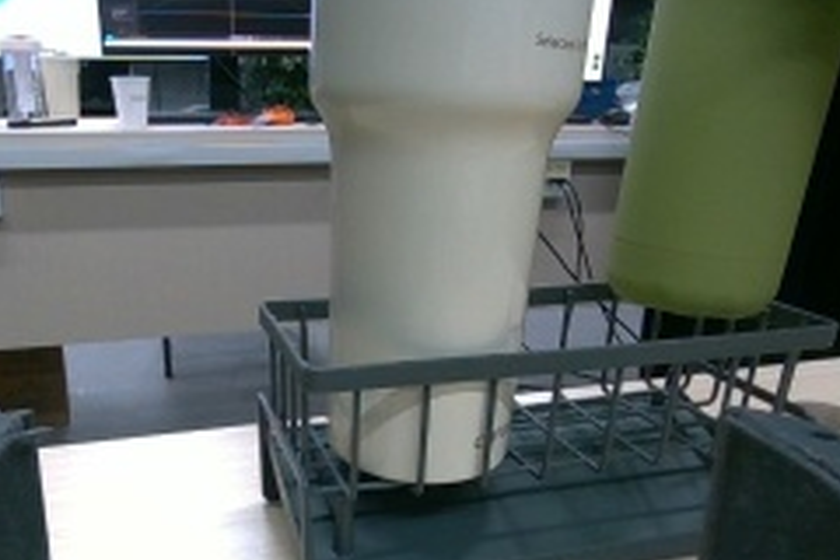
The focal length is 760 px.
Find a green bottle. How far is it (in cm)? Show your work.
Location: (750, 26)
Endpoints: (642, 108), (815, 151)
Size in pixels = sqrt((815 - 642)^2 + (151 - 108)^2) = 178 px
True size: about 6.7 cm
Distance = focal length * true size / size in pixels = 760 * 6.7 / 178 = 28.6 cm
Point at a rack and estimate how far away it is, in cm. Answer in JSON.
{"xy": [586, 505], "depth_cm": 34.0}
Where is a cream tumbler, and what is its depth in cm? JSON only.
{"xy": [453, 43], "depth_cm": 23.2}
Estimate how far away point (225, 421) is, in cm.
201.4
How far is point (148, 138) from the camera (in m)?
1.44
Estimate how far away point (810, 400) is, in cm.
51.1
